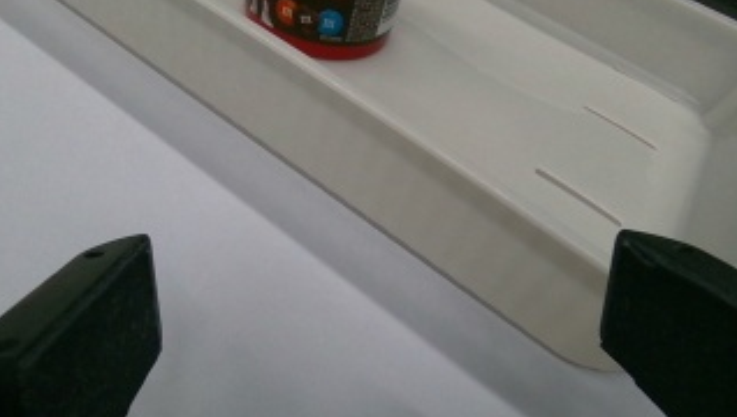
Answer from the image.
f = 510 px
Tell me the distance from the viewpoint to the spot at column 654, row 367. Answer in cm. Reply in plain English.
Roughly 8 cm from the viewpoint.
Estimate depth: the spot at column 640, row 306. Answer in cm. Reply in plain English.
8 cm.
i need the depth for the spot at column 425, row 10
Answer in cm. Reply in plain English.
Estimated at 26 cm.
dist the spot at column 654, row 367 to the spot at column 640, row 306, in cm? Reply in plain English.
~1 cm
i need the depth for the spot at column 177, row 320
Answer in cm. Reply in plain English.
It's roughly 12 cm from the lens.
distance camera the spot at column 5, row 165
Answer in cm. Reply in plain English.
Maybe 14 cm.
